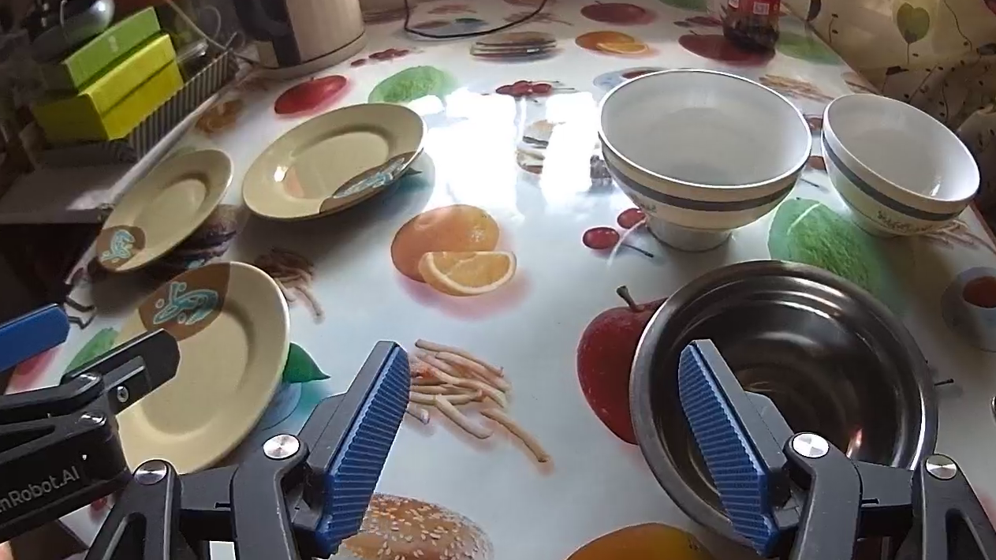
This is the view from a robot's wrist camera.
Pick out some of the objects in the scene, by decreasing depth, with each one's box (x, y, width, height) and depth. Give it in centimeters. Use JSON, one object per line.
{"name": "beige plate", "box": [242, 103, 183, 117], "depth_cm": 34.5}
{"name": "beige plate", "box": [95, 148, 138, 125], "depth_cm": 33.5}
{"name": "white bowl", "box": [599, 70, 212, 180], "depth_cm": 26.4}
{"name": "white bowl", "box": [822, 94, 158, 142], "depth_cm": 25.9}
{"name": "beige plate", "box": [117, 263, 172, 210], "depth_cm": 24.0}
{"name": "stainless steel bowl", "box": [630, 260, 307, 281], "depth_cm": 18.0}

